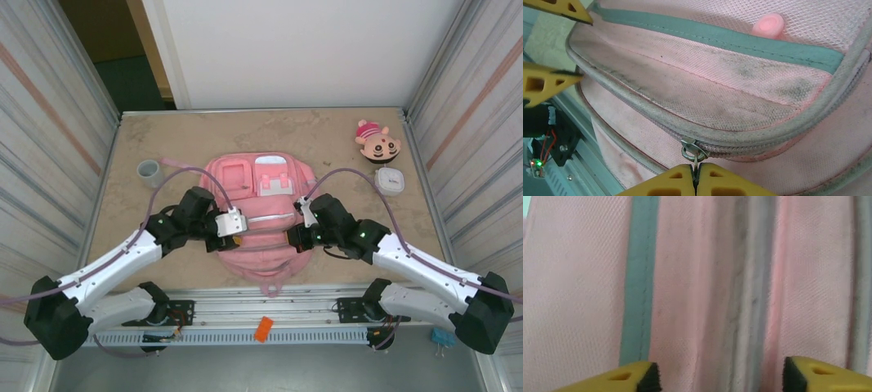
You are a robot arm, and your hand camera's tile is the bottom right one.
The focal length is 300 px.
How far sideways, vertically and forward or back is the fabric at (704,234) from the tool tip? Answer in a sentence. The move that takes the tool tip to the fabric at (704,234), in its own frame, is 1.0 cm left, 1.5 cm up and 8.5 cm forward.
